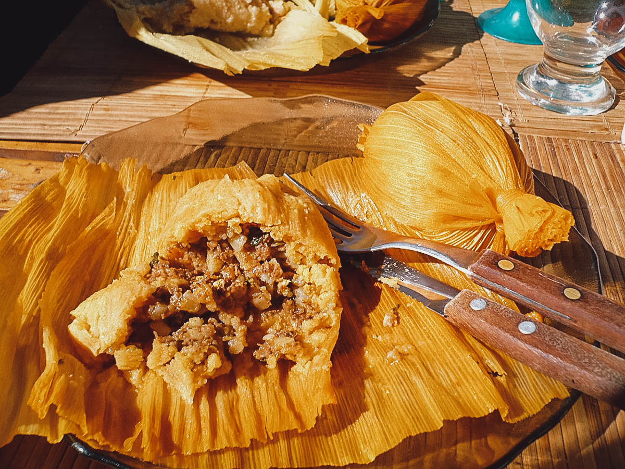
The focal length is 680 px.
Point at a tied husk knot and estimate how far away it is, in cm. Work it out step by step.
Pixel: (531, 222)
Opposite edges: (496, 205), (567, 239)
Span in pixels = √((567 − 496)² + (239 − 205)²) = 79 px
True span ≈ 3.7 cm
Depth = focal length × true span / span in pixels = 680 × 3.7 / 79 = 31.8 cm
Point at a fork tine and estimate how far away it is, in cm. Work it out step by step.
Pixel: (326, 205)
Opposite edges: (284, 175), (359, 227)
Span in pixels = √((359 − 284)² + (227 − 175)²) = 91 px
True span ≈ 4.9 cm
Depth = focal length × true span / span in pixels = 680 × 4.9 / 91 = 36.6 cm
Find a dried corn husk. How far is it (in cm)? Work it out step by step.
Pixel: (457, 179)
Opposite edges: (366, 128), (565, 238)
Span in pixels = √((565 − 366)² + (238 − 128)²) = 227 px
True span ≈ 11.8 cm
Depth = focal length × true span / span in pixels = 680 × 11.8 / 227 = 35.3 cm
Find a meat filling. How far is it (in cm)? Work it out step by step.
Pixel: (219, 305)
Opposite edges: (125, 344), (294, 273)
Span in pixels = √((294 − 125)² + (344 − 273)²) = 183 px
True span ≈ 8.2 cm
Depth = focal length × true span / span in pixels = 680 × 8.2 / 183 = 30.5 cm
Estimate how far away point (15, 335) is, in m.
0.295
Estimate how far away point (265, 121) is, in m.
0.414
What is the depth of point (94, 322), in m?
0.292
